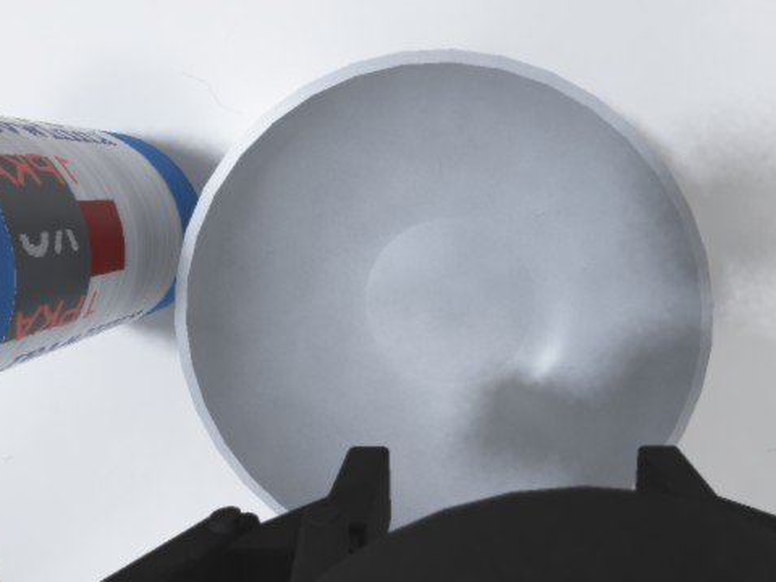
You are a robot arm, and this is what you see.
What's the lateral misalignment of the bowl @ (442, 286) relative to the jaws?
Left: 17 millimetres.
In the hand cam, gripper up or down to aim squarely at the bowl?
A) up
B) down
A
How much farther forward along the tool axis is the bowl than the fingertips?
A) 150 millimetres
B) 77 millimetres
B
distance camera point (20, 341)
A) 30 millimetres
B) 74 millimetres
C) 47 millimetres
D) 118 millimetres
D
